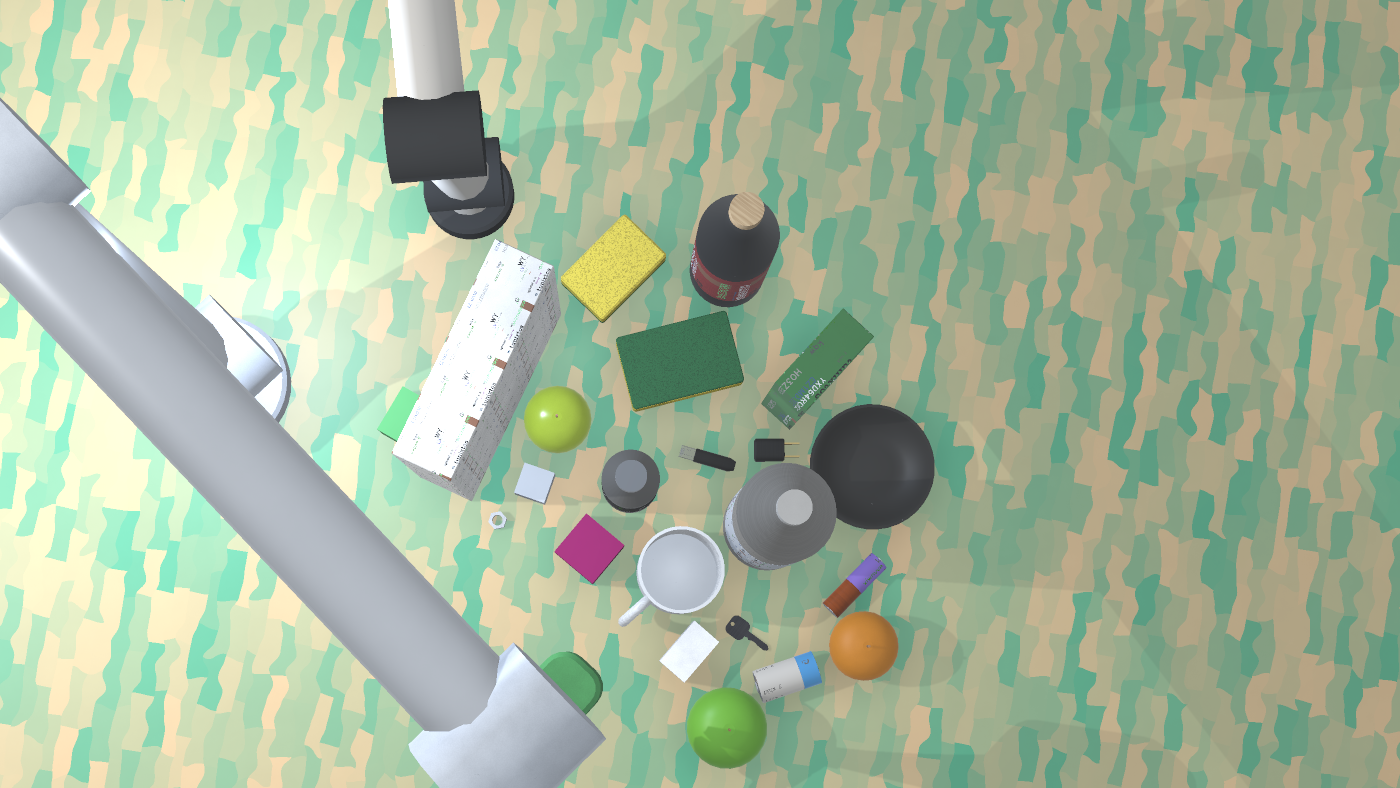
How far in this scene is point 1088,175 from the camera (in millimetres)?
2099

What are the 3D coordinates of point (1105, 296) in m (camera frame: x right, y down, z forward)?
(0.412, -0.099, 2.085)

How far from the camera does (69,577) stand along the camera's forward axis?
2.007 meters

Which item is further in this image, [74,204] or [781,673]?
[781,673]

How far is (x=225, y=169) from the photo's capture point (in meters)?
2.061

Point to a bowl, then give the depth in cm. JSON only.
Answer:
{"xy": [874, 465], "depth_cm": 205.1}

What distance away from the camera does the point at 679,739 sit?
79.34 inches

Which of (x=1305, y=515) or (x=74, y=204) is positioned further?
(x=1305, y=515)

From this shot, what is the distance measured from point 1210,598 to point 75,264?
1.158 metres

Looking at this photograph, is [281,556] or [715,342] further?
[715,342]

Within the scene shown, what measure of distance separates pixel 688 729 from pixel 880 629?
20.8 cm

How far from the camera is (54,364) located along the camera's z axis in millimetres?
2031

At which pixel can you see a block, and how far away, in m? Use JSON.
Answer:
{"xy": [689, 651], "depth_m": 1.992}

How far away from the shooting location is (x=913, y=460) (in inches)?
80.52

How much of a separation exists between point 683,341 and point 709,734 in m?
0.385

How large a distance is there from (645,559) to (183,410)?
2.137 ft

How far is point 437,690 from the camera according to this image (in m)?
1.494

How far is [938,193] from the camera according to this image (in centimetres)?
209.0

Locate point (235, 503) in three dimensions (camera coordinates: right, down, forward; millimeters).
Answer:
(-337, 79, 1490)
